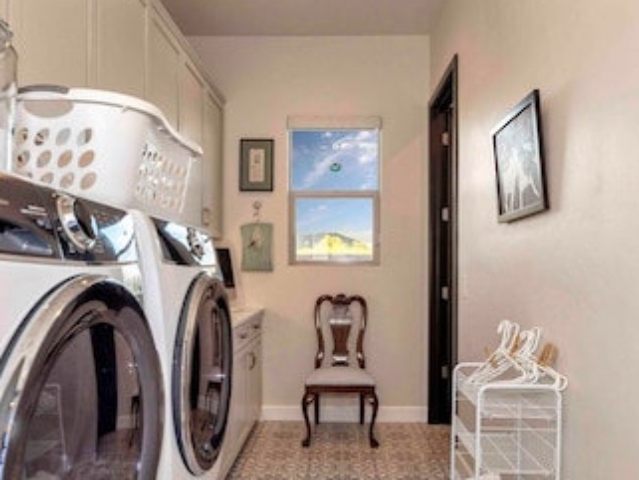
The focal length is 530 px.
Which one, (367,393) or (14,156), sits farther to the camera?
(367,393)

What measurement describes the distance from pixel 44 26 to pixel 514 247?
5.81 feet

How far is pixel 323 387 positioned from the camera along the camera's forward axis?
338 centimetres

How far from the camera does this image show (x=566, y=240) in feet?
5.19

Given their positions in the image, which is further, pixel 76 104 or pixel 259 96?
pixel 259 96

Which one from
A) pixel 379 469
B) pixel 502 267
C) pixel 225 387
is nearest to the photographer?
pixel 225 387

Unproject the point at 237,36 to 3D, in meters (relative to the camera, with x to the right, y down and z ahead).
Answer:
(-0.59, -1.47, 4.07)

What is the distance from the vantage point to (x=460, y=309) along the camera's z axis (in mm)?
2975

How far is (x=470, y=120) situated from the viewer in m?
2.84

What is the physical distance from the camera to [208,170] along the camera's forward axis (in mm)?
3550

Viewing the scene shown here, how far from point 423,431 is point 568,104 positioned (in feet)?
8.79

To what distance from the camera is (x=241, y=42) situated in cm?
408

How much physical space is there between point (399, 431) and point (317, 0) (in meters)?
2.92

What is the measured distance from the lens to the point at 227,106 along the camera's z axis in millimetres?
4050

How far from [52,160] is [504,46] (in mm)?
1796

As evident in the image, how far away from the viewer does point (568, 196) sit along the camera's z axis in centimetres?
158

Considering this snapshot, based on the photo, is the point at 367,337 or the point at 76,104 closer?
the point at 76,104

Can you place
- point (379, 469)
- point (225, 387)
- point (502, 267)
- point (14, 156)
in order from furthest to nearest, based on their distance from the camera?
point (379, 469) > point (502, 267) > point (225, 387) > point (14, 156)

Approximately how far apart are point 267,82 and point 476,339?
98.1 inches

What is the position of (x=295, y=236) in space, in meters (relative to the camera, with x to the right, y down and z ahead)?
(-0.17, -0.01, 3.99)

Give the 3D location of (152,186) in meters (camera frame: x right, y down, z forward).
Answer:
(-0.45, -0.14, 1.48)

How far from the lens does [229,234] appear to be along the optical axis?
399 cm

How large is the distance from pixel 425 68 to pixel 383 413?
101 inches
